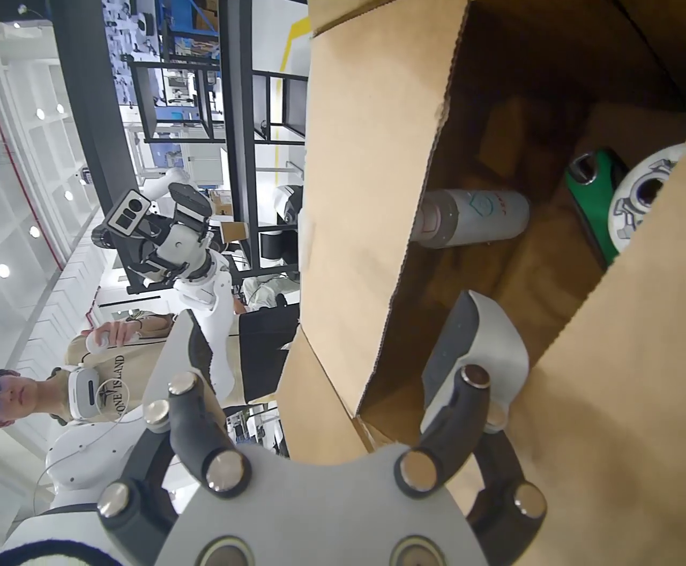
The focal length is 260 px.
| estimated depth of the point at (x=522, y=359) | 7.5 cm. |
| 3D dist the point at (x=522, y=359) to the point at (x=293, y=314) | 100.0 cm. |
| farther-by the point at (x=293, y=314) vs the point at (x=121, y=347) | 26.2 cm. |
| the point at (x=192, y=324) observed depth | 10.1 cm. |
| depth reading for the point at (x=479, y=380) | 7.0 cm. |
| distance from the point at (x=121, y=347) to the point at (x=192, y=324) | 92.8 cm. |
